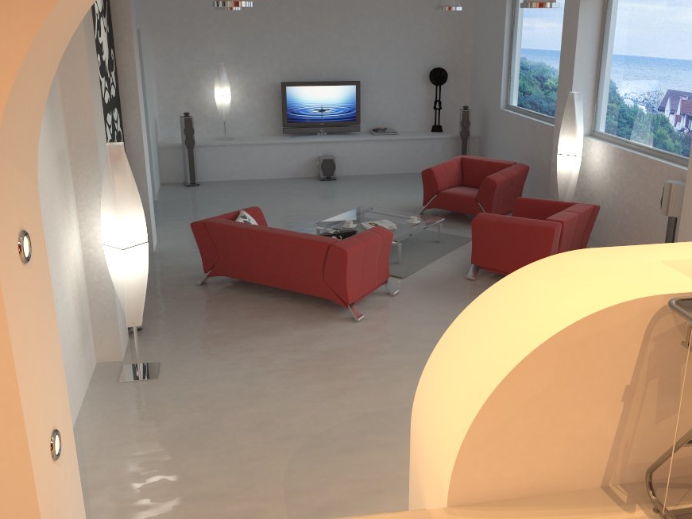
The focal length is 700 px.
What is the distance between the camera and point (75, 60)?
16.2 ft

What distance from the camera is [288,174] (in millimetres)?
12028

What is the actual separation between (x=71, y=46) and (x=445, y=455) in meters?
3.94

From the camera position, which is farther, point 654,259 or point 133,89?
point 133,89

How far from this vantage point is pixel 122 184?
16.2 ft

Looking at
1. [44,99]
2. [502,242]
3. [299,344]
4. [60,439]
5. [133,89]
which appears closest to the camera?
[44,99]

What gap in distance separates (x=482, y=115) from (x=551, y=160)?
321 centimetres

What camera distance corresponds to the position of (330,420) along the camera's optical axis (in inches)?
190

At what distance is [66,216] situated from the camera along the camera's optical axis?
16.1 feet

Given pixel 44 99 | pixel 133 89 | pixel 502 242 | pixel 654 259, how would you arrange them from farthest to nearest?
pixel 133 89 → pixel 502 242 → pixel 654 259 → pixel 44 99

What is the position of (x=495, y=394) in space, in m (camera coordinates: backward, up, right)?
(-2.33, -0.45, 0.50)

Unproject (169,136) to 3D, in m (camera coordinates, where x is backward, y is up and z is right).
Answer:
(-12.10, 2.10, -3.01)

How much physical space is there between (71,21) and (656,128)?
22.2 ft

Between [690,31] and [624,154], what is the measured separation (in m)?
1.51

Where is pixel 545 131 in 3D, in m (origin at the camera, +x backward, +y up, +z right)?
(-9.77, 1.80, 2.79)

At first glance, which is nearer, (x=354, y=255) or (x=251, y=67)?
(x=354, y=255)

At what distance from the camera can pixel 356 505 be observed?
3988 millimetres

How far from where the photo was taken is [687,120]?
272 inches

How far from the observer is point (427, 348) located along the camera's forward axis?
584 cm

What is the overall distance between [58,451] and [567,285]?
1855 millimetres

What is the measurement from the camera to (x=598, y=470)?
98.9 inches

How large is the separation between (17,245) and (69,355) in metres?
2.91

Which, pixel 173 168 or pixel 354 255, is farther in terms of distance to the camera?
pixel 173 168
